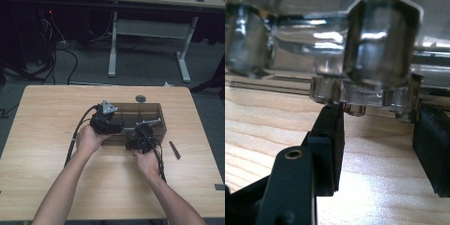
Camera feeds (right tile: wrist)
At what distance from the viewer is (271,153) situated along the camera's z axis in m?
0.14

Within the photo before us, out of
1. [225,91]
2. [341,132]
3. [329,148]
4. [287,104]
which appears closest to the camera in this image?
[329,148]

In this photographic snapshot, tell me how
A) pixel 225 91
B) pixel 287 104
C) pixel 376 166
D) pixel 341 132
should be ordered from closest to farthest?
pixel 341 132 < pixel 376 166 < pixel 287 104 < pixel 225 91

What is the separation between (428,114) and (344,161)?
6.0cm

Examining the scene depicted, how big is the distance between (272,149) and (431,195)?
99 millimetres

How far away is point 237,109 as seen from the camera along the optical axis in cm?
15.8

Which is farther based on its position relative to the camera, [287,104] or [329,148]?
[287,104]

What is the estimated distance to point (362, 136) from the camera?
0.397 feet

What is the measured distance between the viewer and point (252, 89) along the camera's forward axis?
0.15 m

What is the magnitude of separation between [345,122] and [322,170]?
54 millimetres

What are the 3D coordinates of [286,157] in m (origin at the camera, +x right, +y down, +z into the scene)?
(-0.016, 0.014, 0.069)

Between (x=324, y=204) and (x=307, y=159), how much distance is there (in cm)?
7.0

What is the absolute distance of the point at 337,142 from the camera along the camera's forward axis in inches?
3.16

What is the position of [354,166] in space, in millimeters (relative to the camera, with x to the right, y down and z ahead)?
(10, 31, 121)

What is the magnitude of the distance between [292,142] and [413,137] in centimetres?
7.5

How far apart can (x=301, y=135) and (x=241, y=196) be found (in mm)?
72

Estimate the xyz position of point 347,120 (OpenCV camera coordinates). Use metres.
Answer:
(0.006, 0.005, 0.125)

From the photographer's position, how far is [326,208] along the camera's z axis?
125 millimetres

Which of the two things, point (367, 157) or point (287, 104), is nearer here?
point (367, 157)

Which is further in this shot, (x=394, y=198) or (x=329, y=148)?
(x=394, y=198)

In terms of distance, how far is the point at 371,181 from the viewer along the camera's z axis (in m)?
0.12

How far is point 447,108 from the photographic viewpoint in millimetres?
89

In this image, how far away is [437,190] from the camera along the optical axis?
7.3 centimetres
